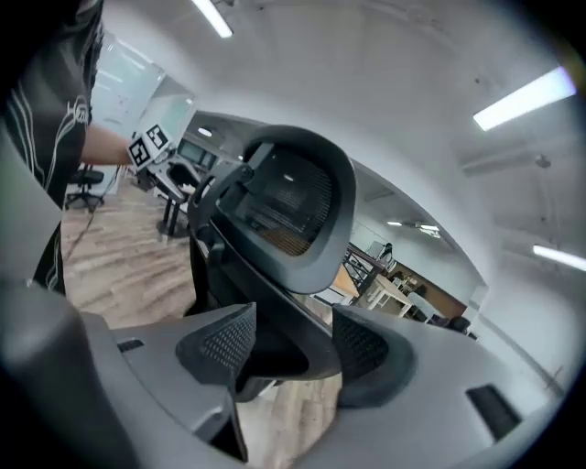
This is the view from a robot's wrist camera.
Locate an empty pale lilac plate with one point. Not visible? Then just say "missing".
missing
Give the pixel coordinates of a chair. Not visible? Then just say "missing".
column 294, row 201
